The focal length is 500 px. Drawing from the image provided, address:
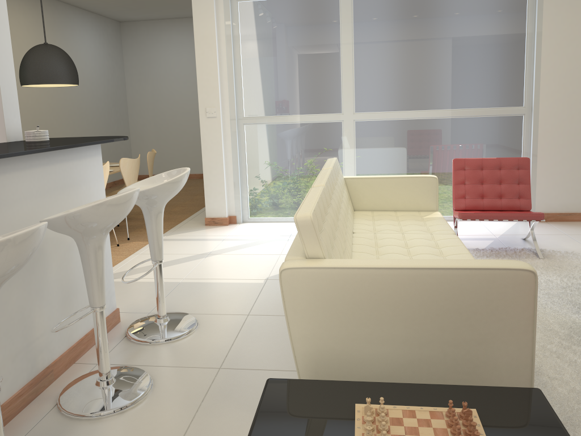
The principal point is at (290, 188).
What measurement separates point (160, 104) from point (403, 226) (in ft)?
24.9

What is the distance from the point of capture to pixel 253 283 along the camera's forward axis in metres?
3.99

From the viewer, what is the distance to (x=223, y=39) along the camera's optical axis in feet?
18.9

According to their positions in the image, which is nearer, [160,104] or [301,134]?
[301,134]

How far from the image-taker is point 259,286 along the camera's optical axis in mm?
3901

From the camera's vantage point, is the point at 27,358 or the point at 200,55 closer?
the point at 27,358

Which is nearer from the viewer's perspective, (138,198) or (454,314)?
(454,314)

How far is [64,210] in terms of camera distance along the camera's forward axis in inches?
108

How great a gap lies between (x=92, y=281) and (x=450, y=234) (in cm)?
236

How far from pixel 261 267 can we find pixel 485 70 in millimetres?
3296

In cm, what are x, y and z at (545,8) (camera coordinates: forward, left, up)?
(526, -267, 188)

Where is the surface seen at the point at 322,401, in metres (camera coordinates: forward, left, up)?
(1.62, -0.10, -0.69)

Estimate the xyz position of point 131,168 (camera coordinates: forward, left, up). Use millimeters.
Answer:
(5579, 1762, 222)

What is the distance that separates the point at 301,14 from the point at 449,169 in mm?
2422

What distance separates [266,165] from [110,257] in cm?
297

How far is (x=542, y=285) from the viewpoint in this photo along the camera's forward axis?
367 centimetres

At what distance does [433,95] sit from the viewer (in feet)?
18.4

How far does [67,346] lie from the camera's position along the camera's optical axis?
275 cm

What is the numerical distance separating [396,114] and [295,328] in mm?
4100

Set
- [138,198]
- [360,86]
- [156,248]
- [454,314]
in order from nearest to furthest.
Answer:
1. [454,314]
2. [138,198]
3. [156,248]
4. [360,86]

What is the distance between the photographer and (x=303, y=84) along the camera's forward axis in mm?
5786

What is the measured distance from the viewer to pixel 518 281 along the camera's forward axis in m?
1.87

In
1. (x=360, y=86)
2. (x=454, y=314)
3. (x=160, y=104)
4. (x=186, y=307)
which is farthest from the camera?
(x=160, y=104)
